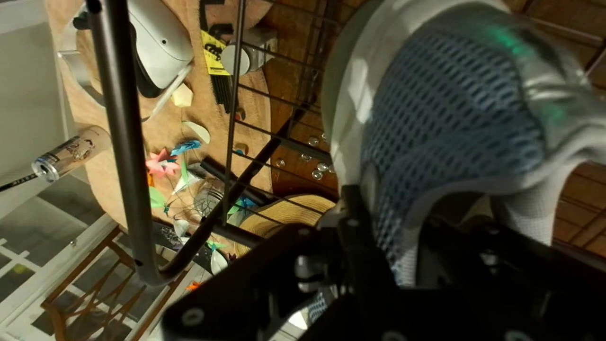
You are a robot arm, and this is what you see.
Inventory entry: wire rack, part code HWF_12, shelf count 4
What's the camera depth reading for the point at (185, 253)? 31.0 centimetres
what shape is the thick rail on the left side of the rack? Round tube, curved at the end
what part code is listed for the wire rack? The wire rack's part code is HWF_12.
In this image, is the shoe @ (449, 113) over 9.2 centimetres away from the camera? (Y/N) Y
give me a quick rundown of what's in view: A sports shoe fills the right side, just past the dark gripper, with a wire rack around it. Beyond the rack is a wooden surface cluttered with a white headset-like device, a clear glass and small colourful bits. A wooden chair and pale cabinets or doors show at the lower left.
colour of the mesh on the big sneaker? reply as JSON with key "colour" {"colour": "blue"}
